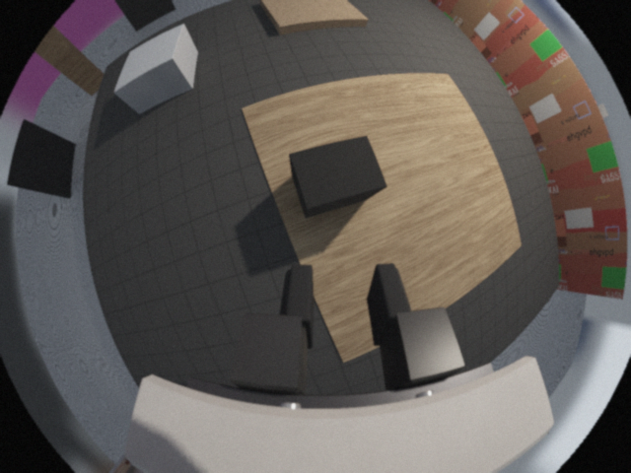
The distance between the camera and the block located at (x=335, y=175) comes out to 0.18 metres.
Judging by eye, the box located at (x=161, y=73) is 0.17 metres from the camera.
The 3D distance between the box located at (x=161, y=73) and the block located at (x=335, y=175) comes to 0.29 metres.
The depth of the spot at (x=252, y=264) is 0.23 metres.
